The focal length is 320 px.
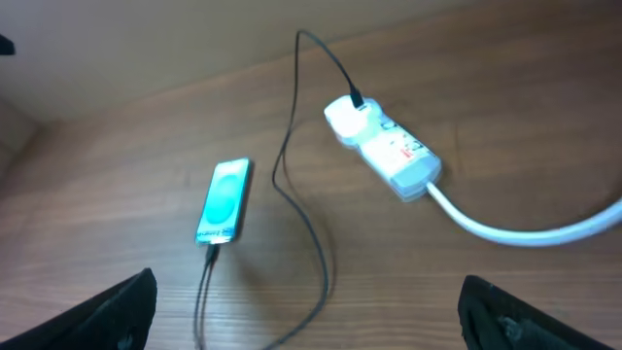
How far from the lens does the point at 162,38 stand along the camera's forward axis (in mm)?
707

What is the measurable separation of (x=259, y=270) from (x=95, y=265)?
30.7 cm

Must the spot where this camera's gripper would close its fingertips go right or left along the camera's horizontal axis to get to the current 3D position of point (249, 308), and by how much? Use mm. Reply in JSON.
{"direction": "left", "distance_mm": 71}

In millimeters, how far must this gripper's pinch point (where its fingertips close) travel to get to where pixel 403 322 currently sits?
269

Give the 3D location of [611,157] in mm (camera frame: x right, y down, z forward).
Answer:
(337, -19, 347)

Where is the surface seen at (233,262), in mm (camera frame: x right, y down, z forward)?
(-101, 121, 429)

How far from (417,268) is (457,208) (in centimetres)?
8.9

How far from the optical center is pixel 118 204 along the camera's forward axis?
0.594 m

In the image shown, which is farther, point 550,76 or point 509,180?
point 550,76

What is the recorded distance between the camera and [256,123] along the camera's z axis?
599mm

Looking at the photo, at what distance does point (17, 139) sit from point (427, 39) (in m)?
1.127

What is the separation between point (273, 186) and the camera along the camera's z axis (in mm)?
489

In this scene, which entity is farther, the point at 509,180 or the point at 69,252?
the point at 69,252

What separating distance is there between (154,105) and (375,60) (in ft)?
1.817

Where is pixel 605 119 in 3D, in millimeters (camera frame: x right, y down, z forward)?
(358, -66, 375)

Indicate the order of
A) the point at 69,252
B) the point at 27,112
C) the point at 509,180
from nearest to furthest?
the point at 509,180 → the point at 69,252 → the point at 27,112

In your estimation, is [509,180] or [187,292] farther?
[187,292]

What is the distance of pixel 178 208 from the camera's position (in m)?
0.532

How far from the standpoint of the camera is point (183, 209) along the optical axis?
0.525m

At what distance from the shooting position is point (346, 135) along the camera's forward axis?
0.434 meters

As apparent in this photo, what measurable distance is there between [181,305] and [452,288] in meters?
0.335

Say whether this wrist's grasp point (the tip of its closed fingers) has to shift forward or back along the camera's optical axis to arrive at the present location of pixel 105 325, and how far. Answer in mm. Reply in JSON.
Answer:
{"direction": "back", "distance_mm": 23}

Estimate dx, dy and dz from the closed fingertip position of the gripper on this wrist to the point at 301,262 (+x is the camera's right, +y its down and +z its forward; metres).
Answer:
(-0.008, 0.077, 0.301)

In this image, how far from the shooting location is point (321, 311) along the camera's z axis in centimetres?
35.2

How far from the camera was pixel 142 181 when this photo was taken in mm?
613

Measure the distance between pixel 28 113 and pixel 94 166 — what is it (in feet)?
1.448

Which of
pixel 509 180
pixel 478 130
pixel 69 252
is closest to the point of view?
pixel 509 180
